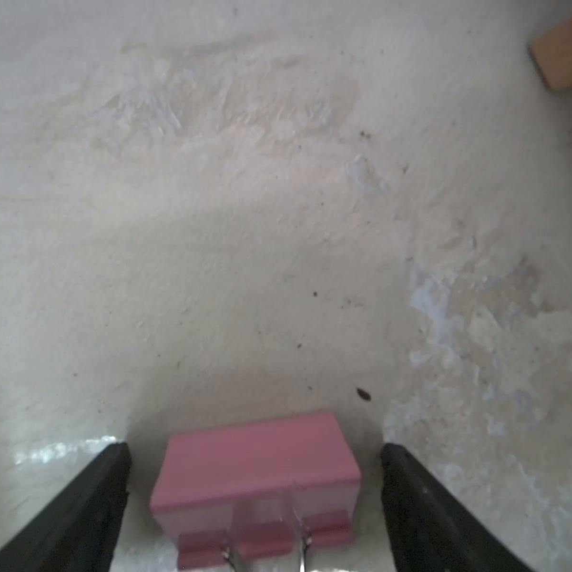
range to the pink clip at pixel <257, 471>	8.3 cm
